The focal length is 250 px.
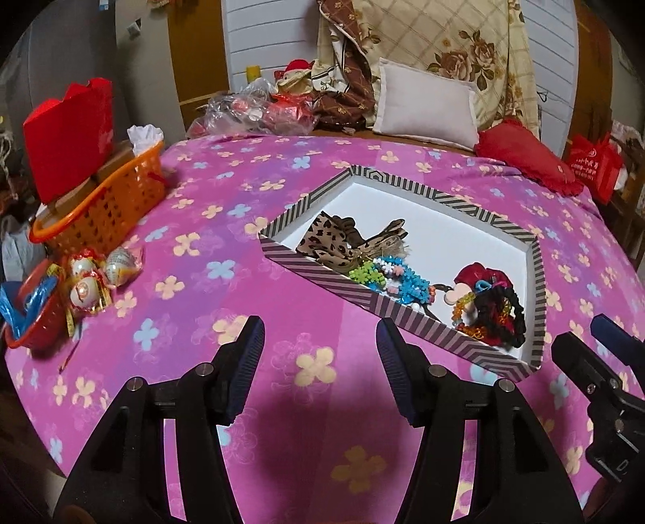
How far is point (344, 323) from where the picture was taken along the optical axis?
0.235 meters

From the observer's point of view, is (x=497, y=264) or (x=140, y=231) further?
(x=140, y=231)

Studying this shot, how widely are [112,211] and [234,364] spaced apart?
41.6 cm

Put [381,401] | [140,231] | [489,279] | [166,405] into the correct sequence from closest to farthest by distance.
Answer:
[166,405] → [381,401] → [489,279] → [140,231]

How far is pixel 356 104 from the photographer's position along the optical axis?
722 mm

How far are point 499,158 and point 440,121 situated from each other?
0.248 m

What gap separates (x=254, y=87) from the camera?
75.9cm

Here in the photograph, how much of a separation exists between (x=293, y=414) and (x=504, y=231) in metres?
0.366

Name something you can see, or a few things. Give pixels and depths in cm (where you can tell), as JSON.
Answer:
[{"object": "red bowl", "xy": [32, 323]}, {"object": "orange basket", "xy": [101, 206]}, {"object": "leopard-print bow", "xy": [327, 246], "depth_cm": 24.0}]

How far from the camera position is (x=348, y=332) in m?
0.227

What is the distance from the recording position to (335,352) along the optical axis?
21.4 cm

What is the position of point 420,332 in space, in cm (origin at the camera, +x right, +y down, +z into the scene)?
(9.4, 6.4, 21.1)

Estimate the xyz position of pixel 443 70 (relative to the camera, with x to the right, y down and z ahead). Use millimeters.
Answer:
(511, -798, 693)

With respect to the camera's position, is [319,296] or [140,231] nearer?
[319,296]

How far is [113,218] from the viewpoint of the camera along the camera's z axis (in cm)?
31.6

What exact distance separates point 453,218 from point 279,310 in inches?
11.51

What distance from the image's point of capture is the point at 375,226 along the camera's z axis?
333 millimetres

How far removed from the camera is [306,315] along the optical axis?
0.243 m
